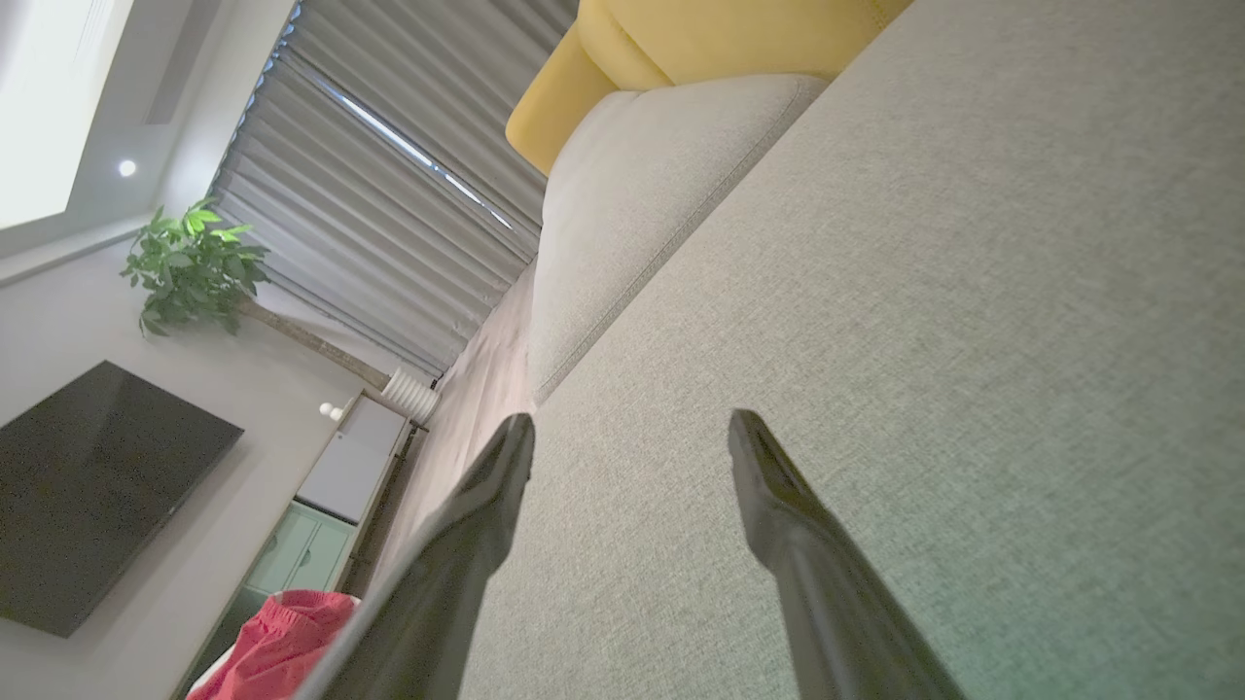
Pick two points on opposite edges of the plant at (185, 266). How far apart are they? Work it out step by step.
Real size: about 76.2 cm
Edge pixels: (125, 268), (264, 264)
Apparent size = sqrt((264 - 125)^2 + (268 - 264)^2) = 139 px
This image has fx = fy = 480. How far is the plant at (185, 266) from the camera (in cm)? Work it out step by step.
Distance = focal length * real size / apparent size = 480 * 76.2 / 139 = 263.1 cm
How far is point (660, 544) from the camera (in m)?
0.22
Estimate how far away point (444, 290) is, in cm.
381.5
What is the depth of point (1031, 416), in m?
0.13
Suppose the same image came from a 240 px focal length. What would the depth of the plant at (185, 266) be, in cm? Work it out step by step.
Distance = focal length * real size / apparent size = 240 * 76.2 / 139 = 131.6 cm
